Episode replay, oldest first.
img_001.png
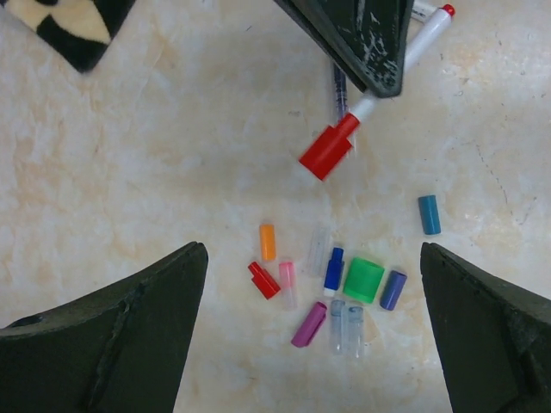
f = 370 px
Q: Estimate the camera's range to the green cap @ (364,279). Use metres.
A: 0.288
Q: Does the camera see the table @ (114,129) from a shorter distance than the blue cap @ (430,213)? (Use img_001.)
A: nope
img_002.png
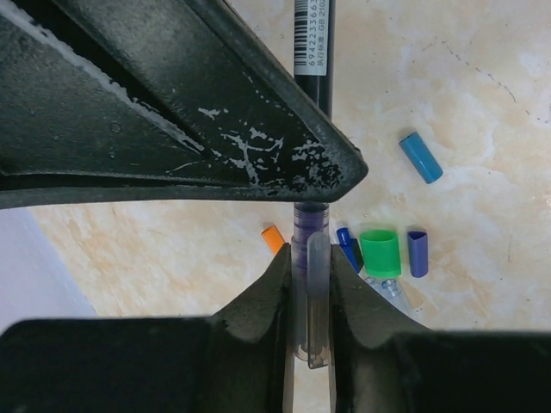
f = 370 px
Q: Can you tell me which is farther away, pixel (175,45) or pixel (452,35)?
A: pixel (452,35)
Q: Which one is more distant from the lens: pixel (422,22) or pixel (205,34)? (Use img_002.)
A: pixel (422,22)
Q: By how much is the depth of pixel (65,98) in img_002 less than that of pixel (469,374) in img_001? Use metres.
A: 0.026
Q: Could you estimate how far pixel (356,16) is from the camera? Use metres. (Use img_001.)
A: 0.147
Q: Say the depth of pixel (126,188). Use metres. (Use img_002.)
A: 0.080
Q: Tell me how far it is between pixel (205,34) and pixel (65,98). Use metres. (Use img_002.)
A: 0.029
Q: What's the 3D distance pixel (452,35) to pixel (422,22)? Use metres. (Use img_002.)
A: 0.017
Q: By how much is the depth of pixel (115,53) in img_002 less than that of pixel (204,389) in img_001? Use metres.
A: 0.286
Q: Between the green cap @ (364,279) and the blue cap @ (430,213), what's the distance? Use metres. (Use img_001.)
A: 0.073
